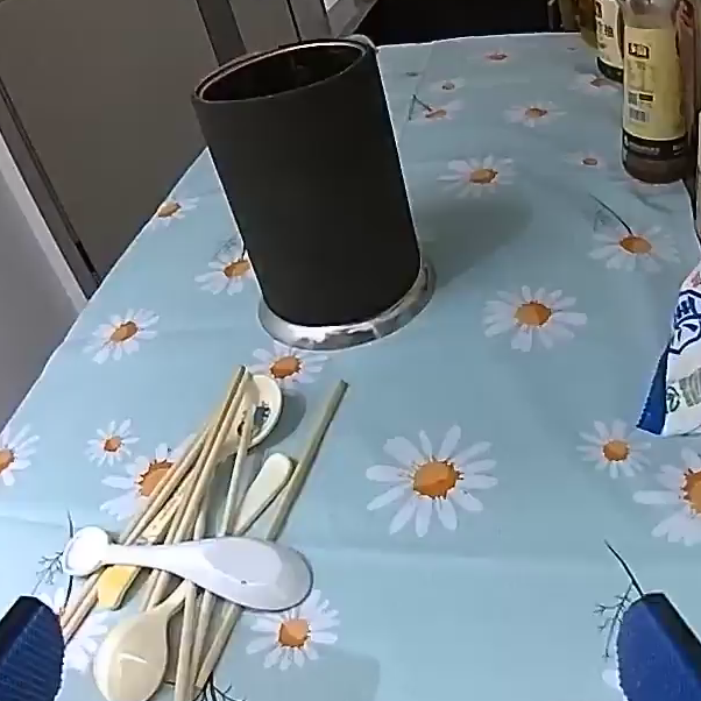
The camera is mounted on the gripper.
1. Give me the width of the black cylindrical utensil holder seen at (295, 124), please. (in centimeters) Number only.
10.0
2. The white spoon seen at (262, 575) is how far from the camera, in centimeters? Number only.
31.8
